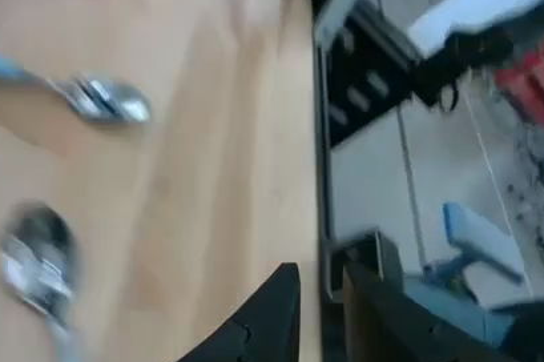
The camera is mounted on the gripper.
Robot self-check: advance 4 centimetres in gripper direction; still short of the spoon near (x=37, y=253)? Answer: yes
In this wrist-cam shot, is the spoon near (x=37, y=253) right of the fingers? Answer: no
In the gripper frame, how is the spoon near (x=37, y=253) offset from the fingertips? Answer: left: 11.7 centimetres, then down: 2.8 centimetres, then forward: 7.2 centimetres
